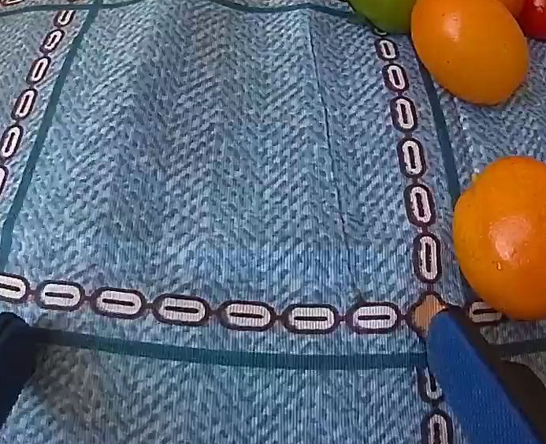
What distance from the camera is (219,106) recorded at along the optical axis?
0.492 feet

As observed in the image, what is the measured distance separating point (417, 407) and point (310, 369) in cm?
2.8

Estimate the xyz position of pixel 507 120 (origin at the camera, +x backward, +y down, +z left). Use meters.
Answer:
(-0.150, -0.033, -0.081)

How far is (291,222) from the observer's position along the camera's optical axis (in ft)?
0.428

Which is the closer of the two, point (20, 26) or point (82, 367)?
point (82, 367)

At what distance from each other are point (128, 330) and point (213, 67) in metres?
0.092

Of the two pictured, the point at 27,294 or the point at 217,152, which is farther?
the point at 217,152

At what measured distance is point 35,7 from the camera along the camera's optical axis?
173mm

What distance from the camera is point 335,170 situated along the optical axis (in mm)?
140

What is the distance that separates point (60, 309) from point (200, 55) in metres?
0.096

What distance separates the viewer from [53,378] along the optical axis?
0.105 metres

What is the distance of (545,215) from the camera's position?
0.331ft

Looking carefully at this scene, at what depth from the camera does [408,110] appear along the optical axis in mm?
149

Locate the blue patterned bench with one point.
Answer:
(156, 131)

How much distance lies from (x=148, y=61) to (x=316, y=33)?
0.200 ft

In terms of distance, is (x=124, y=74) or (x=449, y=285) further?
(x=124, y=74)

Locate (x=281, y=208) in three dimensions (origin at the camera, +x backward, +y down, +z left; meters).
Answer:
(-0.133, -0.004, -0.002)

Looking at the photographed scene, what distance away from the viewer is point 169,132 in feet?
0.467
